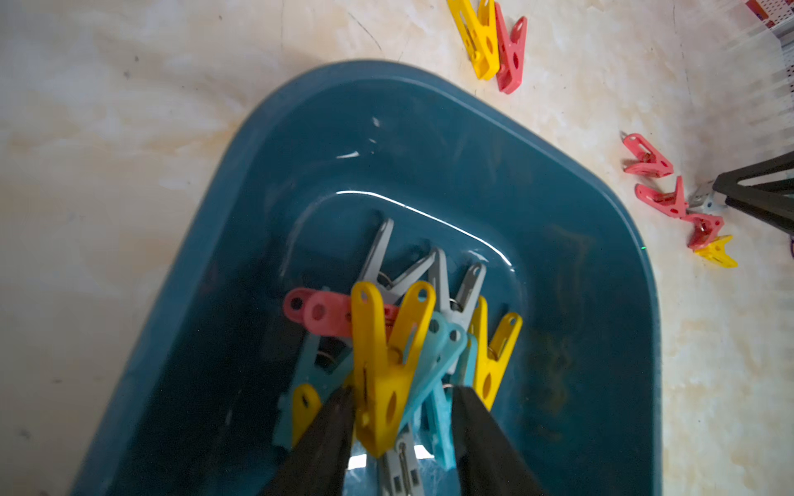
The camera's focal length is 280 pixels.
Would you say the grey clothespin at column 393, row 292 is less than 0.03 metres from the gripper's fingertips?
no
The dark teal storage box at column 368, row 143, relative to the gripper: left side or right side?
left
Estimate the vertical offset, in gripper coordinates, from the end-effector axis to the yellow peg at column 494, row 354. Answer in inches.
down 1.0
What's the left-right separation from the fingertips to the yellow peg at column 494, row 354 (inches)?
right 1.9
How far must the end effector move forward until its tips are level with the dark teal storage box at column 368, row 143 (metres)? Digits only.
0.048
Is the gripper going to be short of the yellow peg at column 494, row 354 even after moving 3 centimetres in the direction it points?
yes
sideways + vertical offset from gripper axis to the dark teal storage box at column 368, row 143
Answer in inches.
left 0.5 and up 2.9
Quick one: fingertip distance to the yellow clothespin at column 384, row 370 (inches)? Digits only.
0.6
